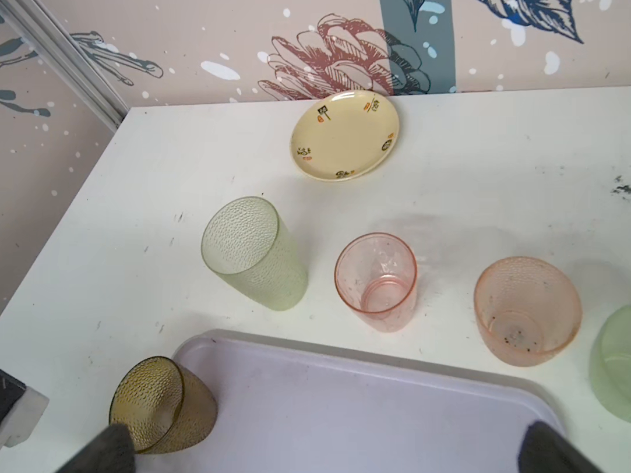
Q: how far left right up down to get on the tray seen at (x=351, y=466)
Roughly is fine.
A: About 0.02 m to the right and 0.24 m down.
